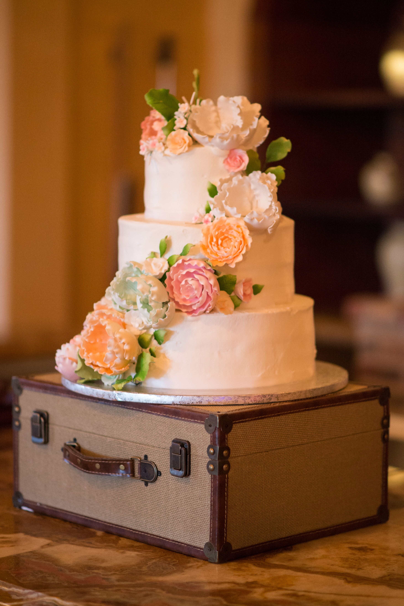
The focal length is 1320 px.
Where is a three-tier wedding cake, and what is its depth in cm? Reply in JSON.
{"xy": [201, 262], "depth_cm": 159.4}
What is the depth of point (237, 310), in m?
1.63
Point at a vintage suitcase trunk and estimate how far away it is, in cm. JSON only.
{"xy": [204, 468], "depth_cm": 154.0}
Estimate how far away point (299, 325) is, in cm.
168.6
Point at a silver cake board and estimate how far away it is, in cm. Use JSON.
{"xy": [227, 398], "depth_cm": 156.2}
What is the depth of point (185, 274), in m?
1.59
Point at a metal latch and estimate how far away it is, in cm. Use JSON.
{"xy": [180, 458], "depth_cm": 155.6}
